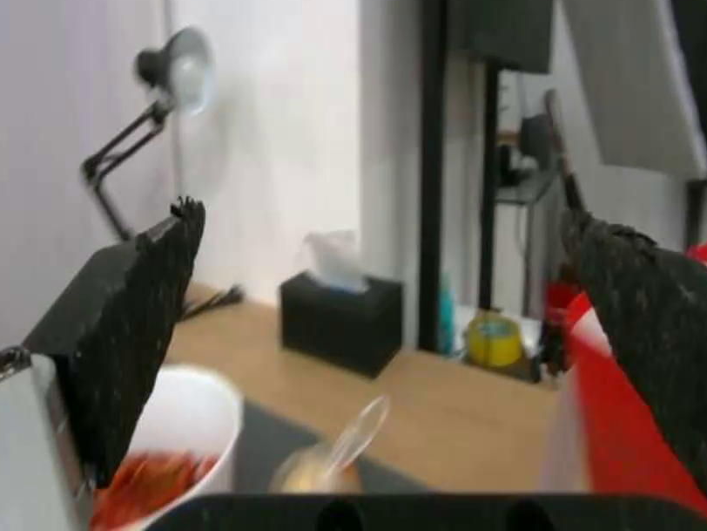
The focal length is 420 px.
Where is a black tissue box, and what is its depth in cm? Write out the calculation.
Position in the image: (348, 329)
Endpoints: (280, 320), (401, 329)
Size in pixels = sqrt((401 - 280)^2 + (329 - 320)^2) = 121 px
Real size ≈ 22.2 cm
Distance from the camera = focal length * real size / size in pixels = 420 * 22.2 / 121 = 77.1 cm
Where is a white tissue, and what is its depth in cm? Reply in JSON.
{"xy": [333, 263], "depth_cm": 74.4}
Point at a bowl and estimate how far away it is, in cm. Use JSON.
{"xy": [191, 414], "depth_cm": 52.0}
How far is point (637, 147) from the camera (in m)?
1.566
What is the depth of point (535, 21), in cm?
111.5
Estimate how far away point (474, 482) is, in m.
0.507
